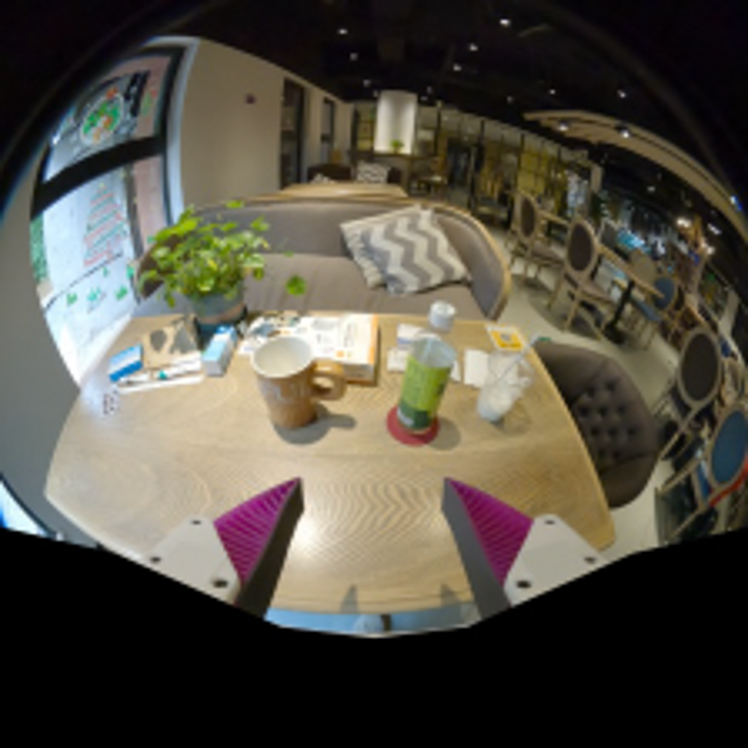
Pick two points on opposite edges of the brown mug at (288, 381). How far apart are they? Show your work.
True size ≈ 9.4 cm
Opposite edges: (266, 393), (326, 363)
Size in pixels = √((326 - 266)² + (393 - 363)²) = 67 px
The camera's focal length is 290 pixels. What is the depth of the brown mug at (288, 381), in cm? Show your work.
Depth = focal length · true size / size in pixels = 290 · 9.4 / 67 = 40.7 cm
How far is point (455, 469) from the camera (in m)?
0.427
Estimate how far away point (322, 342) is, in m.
0.621
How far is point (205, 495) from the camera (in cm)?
34.9
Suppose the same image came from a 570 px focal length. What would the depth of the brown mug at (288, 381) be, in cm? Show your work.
Depth = focal length · true size / size in pixels = 570 · 9.4 / 67 = 80.0 cm
